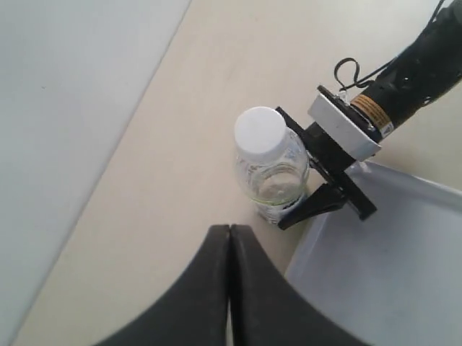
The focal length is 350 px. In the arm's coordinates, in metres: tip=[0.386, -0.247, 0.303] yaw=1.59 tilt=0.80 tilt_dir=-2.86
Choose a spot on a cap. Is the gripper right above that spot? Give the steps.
Cap: at (260, 135)
Going straight down, the gripper lands at: (303, 295)
Error right in the picture ≈ -0.005 m
Error up in the picture ≈ 0.094 m
Picture right, in the arm's axes = (cos(yaw), sin(yaw)) = (cos(1.59), sin(1.59)) = (-0.019, 1.000)
Picture up, in the arm's axes = (-sin(yaw), cos(yaw)) = (-1.000, -0.019)
Move = error right · picture right + error up · picture up = -0.005 · (-0.019, 1.000) + 0.094 · (-1.000, -0.019) = (-0.094, -0.007) m
Target = tip + move = (0.386, -0.247) + (-0.094, -0.007) = (0.292, -0.254) m
Distance to move = √((-0.094)² + (-0.007)²) = 0.094 m
Lined up (within 0.02 m)? 0.094 ≥ 0.02, so no
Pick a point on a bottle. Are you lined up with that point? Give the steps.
Bottle: at (277, 181)
Going straight down, the gripper lands at: (303, 295)
Error right in the picture ≈ -0.003 m
Error up in the picture ≈ 0.083 m
Picture right, in the arm's axes = (cos(yaw), sin(yaw)) = (cos(1.59), sin(1.59)) = (-0.019, 1.000)
Picture up, in the arm's axes = (-sin(yaw), cos(yaw)) = (-1.000, -0.019)
Move = error right · picture right + error up · picture up = -0.003 · (-0.019, 1.000) + 0.083 · (-1.000, -0.019) = (-0.083, -0.005) m
Target = tip + move = (0.386, -0.247) + (-0.083, -0.005) = (0.303, -0.252) m
Distance to move = √((-0.083)² + (-0.005)²) = 0.083 m
Lined up (within 0.02 m)? 0.083 ≥ 0.02, so no
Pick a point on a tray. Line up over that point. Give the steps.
Tray: at (390, 274)
Going straight down, the gripper lands at: (303, 295)
Error right in the picture ≈ 0.096 m
Error up in the picture ≈ 0.022 m
Picture right, in the arm's axes = (cos(yaw), sin(yaw)) = (cos(1.59), sin(1.59)) = (-0.019, 1.000)
Picture up, in the arm's axes = (-sin(yaw), cos(yaw)) = (-1.000, -0.019)
Move = error right · picture right + error up · picture up = 0.096 · (-0.019, 1.000) + 0.022 · (-1.000, -0.019) = (-0.024, 0.096) m
Target = tip + move = (0.386, -0.247) + (-0.024, 0.096) = (0.362, -0.151) m
Distance to move = √((-0.024)² + 0.096²) = 0.099 m
Lined up before the move (within 0.02 m)? 0.099 ≥ 0.02, so no
